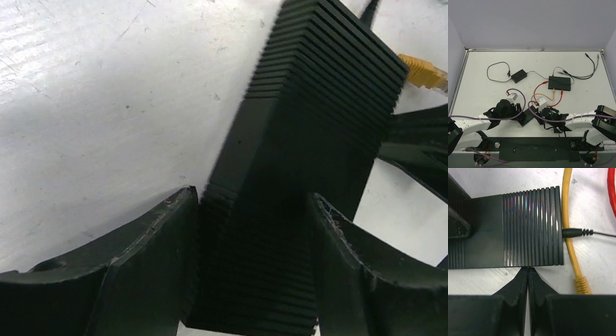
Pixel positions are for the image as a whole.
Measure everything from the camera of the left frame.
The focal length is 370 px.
How long is the switch at pixel (312, 108) at its longest point? Give it in cm. A rough figure will do.

~14 centimetres.

Give me the width of the switch at pixel (312, 108), please. Give it in cm. A rough figure will do.

~7 centimetres.

